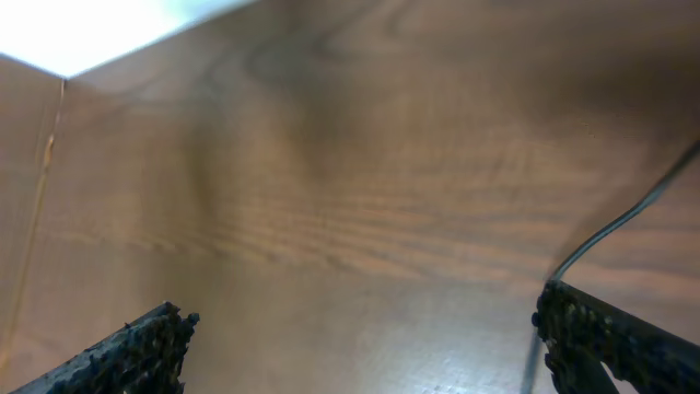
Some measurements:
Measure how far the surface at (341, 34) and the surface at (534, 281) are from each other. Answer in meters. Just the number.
0.308
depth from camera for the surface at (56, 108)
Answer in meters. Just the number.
0.777
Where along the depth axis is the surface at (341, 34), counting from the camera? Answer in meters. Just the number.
0.389
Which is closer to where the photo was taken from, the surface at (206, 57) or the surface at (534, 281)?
surface at (534, 281)
